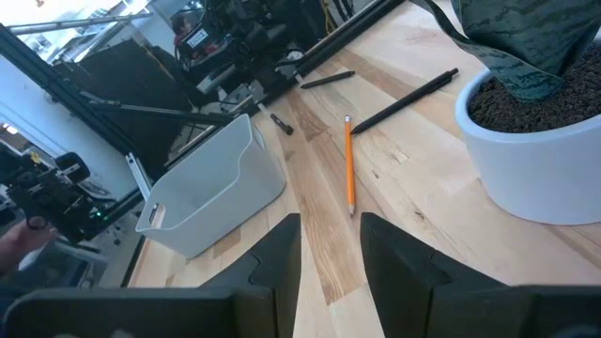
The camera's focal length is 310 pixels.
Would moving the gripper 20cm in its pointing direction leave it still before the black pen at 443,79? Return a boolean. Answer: True
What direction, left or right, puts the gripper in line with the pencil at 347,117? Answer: The answer is right.
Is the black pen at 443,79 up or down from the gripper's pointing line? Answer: In the end effector's frame, the vertical direction toward the black pen at 443,79 is up.
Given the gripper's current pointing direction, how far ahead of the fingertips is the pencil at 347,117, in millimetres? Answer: 337mm in the pointing direction.
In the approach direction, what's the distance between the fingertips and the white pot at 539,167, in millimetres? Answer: That'd be 59mm.
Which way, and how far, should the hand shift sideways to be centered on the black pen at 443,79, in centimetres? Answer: Roughly 15.7cm to the right.
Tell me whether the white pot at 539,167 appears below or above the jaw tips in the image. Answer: The white pot at 539,167 appears above the jaw tips in the image.
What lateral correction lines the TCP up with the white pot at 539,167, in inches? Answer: Roughly 4.6in to the right for the white pot at 539,167.
